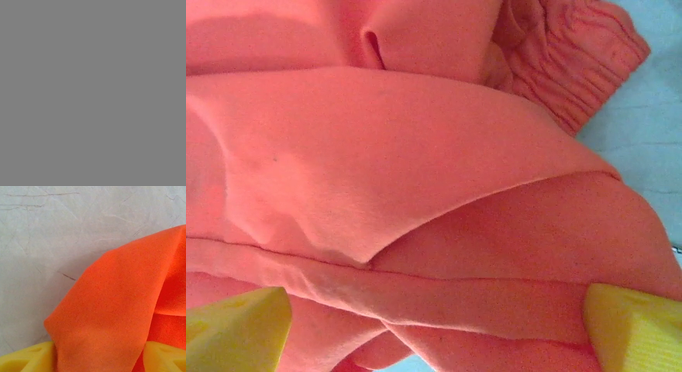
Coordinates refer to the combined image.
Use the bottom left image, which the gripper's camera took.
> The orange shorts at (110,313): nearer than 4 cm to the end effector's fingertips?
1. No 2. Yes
2. Yes
